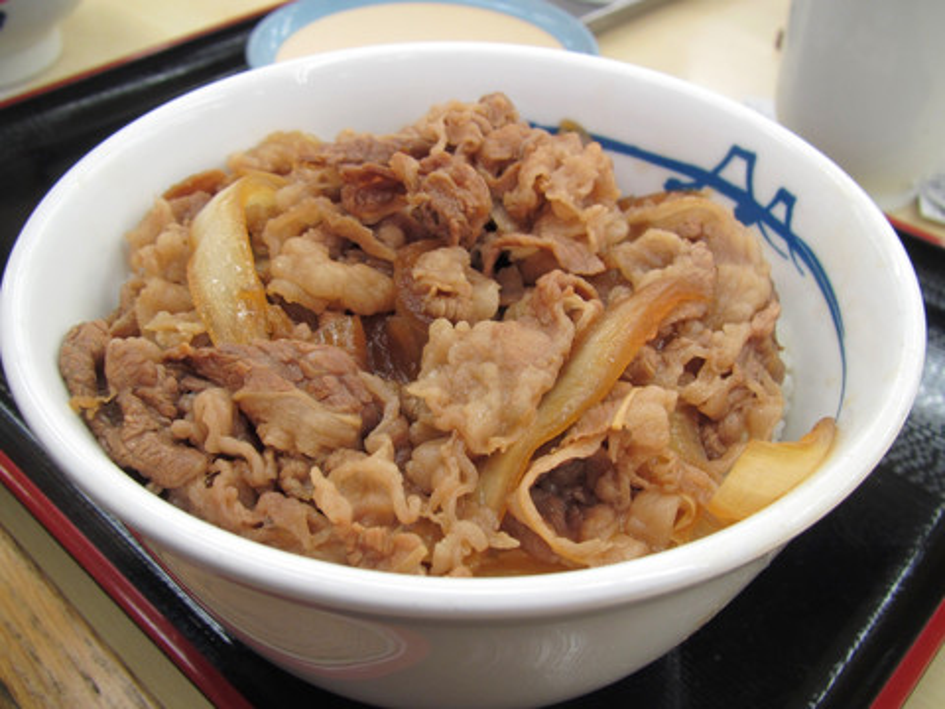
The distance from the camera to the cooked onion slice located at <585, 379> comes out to 208 mm.
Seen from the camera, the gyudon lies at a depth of 210 mm.
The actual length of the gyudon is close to 129 mm.
